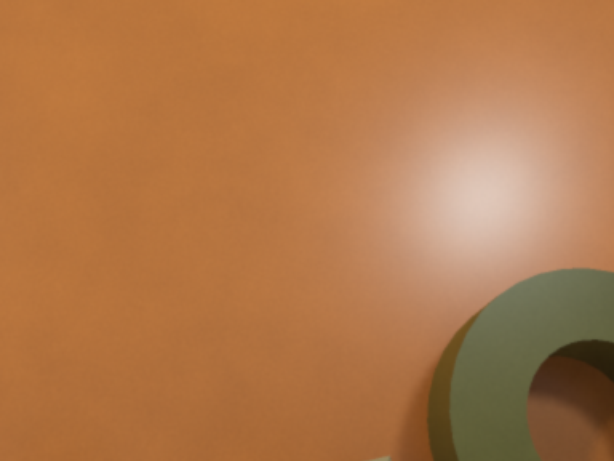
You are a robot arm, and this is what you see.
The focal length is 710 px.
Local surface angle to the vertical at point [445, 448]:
0°
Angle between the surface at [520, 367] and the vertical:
90°
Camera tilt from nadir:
21°
